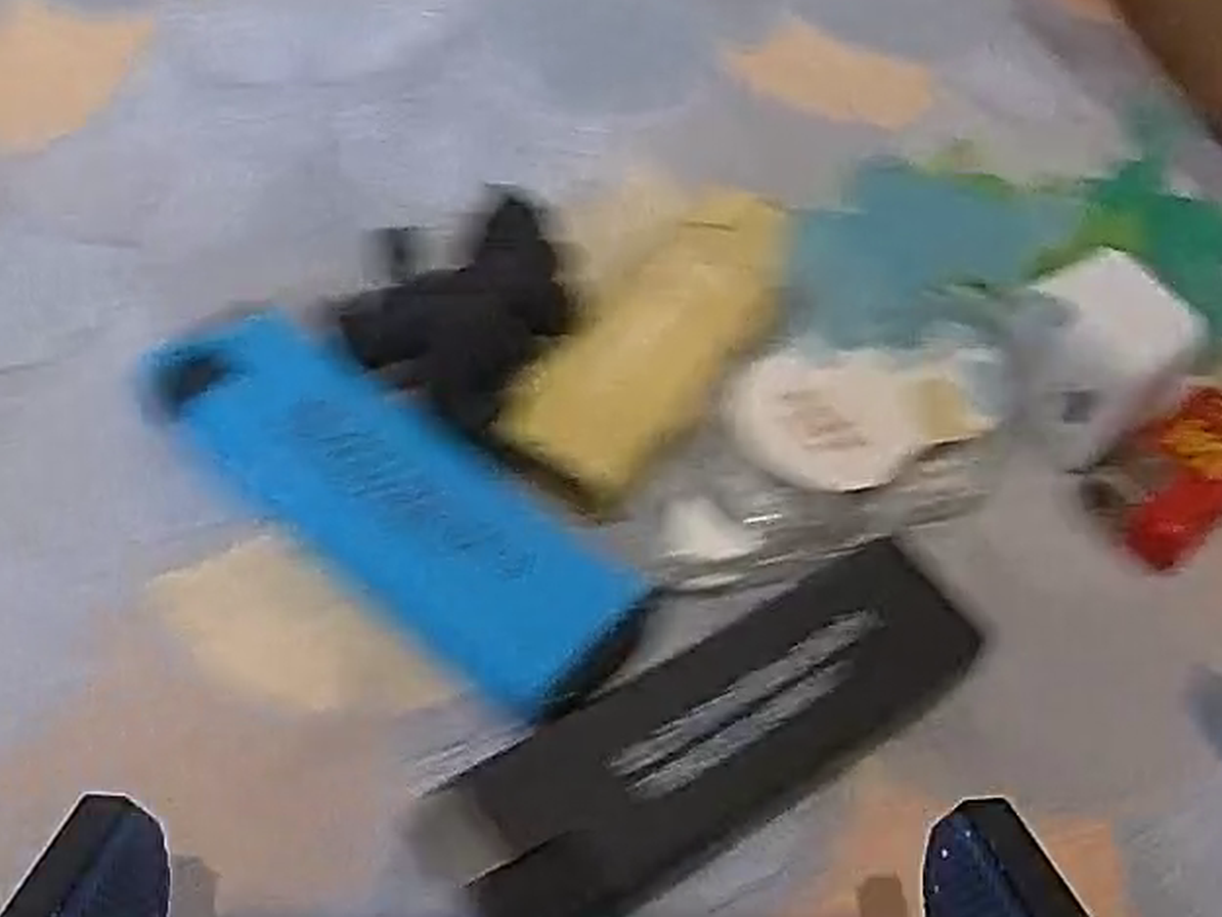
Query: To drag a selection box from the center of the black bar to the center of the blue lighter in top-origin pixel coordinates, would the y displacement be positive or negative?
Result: negative
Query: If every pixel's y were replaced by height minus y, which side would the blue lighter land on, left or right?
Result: left
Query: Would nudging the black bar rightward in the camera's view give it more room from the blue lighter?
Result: yes
